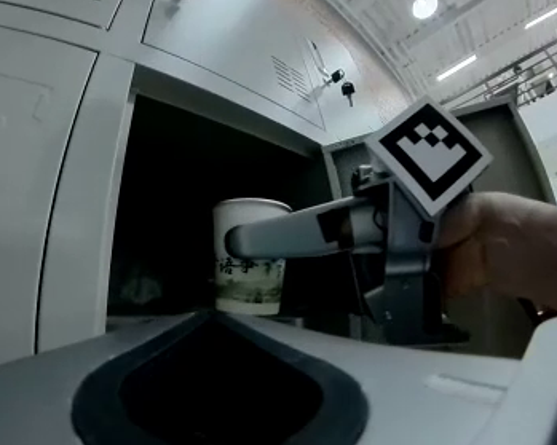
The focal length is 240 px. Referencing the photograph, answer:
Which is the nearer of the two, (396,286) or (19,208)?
(19,208)

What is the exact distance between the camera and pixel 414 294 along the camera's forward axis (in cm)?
15.3

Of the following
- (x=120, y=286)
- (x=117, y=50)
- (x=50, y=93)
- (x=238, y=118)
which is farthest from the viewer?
(x=120, y=286)

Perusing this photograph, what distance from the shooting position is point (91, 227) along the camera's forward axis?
0.103 meters

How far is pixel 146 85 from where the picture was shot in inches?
6.16

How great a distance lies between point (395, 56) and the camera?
4.491 metres

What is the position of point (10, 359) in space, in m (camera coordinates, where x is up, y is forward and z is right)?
(-0.071, 0.060, -0.114)

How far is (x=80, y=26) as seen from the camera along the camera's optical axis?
0.106 m

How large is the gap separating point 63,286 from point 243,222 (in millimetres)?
125

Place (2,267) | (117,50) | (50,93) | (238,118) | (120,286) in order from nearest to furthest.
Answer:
(2,267) → (50,93) → (117,50) → (238,118) → (120,286)

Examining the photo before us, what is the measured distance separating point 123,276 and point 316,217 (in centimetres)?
42.8

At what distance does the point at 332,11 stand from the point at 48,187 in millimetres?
4282

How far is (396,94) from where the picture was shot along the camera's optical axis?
390.8 centimetres

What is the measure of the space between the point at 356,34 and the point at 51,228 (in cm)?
484.8

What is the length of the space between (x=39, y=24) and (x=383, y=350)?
270 mm

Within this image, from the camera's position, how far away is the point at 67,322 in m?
0.085

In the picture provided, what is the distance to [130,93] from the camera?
0.490 ft

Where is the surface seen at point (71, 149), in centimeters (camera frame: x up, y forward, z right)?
(4.0, 9.8, -11.5)

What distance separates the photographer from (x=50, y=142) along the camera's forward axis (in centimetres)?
8.9

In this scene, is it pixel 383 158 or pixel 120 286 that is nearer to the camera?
pixel 383 158

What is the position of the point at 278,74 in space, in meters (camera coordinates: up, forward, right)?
(0.196, 0.291, 0.009)

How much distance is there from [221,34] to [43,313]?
0.315m
